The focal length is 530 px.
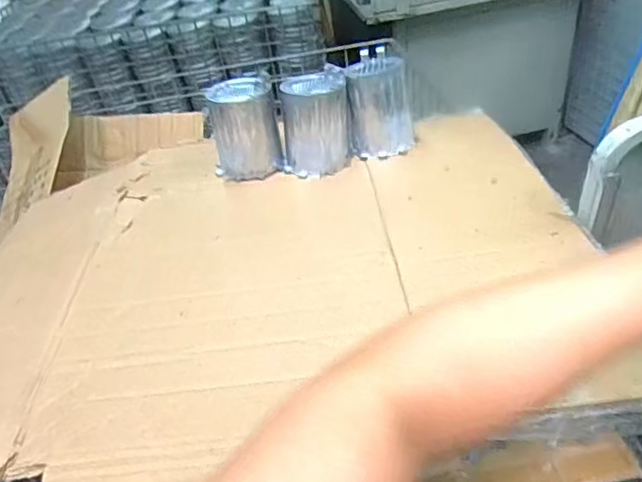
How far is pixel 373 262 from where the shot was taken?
1.849 ft

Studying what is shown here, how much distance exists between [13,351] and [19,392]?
0.064m

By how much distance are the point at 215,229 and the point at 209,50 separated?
103.4cm

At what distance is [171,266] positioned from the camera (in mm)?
588

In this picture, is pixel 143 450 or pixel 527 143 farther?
pixel 527 143

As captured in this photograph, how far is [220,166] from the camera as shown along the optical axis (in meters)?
0.751

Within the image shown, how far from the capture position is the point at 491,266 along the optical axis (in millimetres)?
544

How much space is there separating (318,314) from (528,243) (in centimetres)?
23.5

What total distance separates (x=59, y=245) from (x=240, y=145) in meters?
0.257

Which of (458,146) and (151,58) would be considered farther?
(151,58)

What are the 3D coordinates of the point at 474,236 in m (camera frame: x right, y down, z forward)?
(0.166, -0.005, 0.579)

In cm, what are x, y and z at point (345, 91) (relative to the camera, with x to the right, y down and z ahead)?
(3.3, -19.7, 70.5)

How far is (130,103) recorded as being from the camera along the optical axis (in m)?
1.591

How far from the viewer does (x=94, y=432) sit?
0.426 metres

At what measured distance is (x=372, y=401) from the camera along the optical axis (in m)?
0.259

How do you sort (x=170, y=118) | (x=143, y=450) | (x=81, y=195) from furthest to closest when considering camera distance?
(x=170, y=118), (x=81, y=195), (x=143, y=450)

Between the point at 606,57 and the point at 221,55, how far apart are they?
4.753 ft

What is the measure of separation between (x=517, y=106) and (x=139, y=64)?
1467 millimetres

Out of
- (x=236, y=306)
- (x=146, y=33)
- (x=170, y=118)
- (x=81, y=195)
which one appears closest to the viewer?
(x=236, y=306)

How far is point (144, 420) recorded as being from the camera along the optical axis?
0.434 meters

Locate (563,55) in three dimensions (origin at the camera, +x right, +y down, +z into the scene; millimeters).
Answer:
(922, -706, 2035)

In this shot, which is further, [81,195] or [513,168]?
[81,195]

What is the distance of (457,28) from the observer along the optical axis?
1.946 metres
